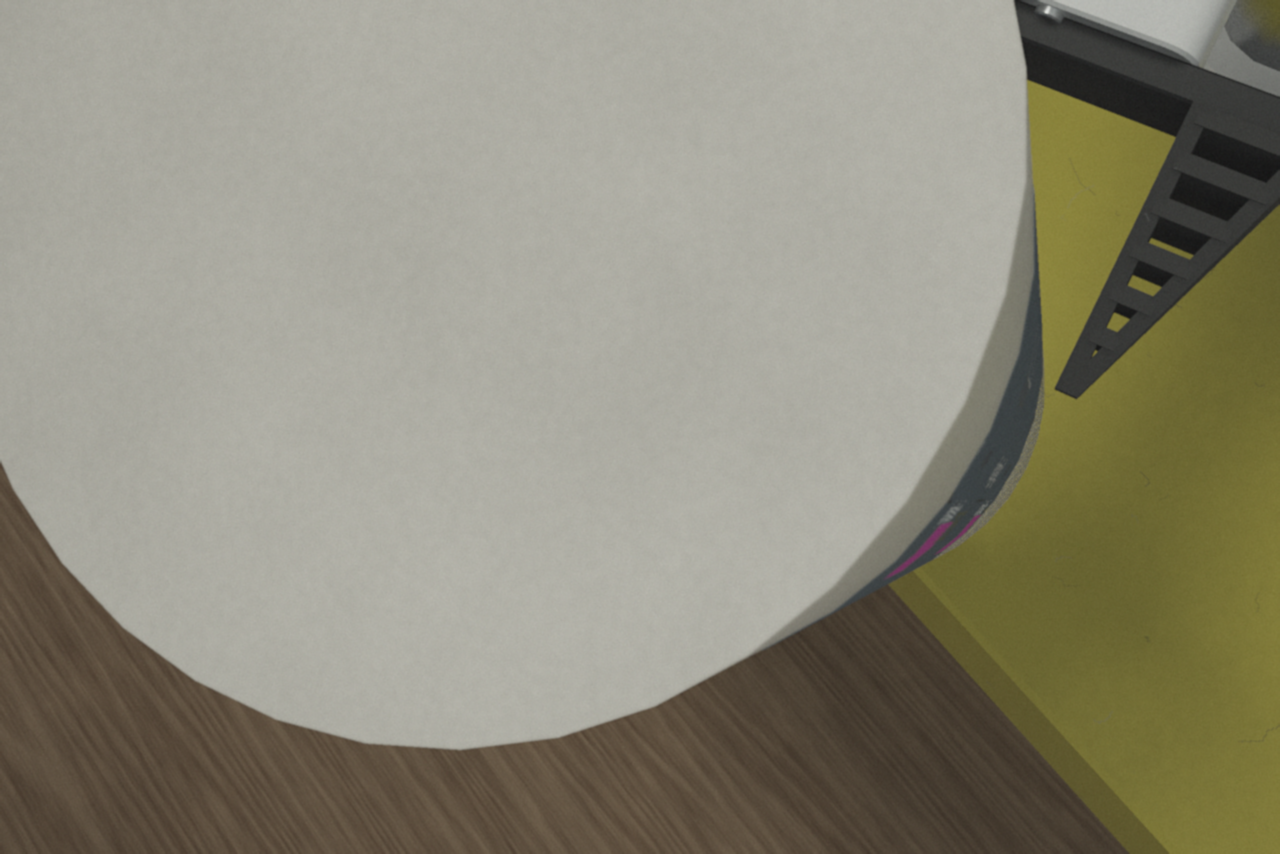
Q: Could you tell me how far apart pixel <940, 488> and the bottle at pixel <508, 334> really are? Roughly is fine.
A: 0.04 m
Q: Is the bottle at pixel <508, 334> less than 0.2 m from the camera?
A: yes
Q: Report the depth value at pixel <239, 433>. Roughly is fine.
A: 0.11 m
